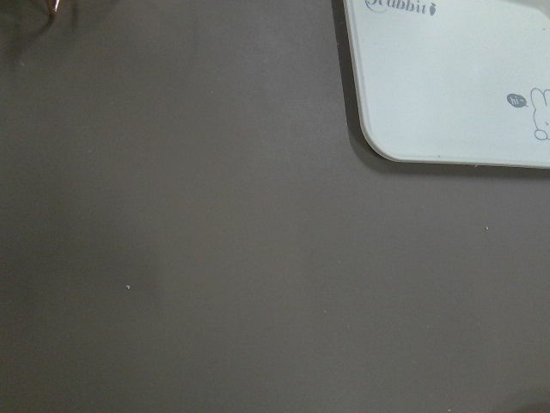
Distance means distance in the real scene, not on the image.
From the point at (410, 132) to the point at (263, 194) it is 6.1 inches.
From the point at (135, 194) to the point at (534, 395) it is 14.4 inches.
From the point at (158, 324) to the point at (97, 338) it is 1.4 inches.
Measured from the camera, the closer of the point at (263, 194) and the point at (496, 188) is the point at (263, 194).
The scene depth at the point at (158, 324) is 10.2 inches.
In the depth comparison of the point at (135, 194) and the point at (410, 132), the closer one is the point at (135, 194).
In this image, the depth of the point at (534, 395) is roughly 13.4 inches.
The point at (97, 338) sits 9.7 inches from the camera.
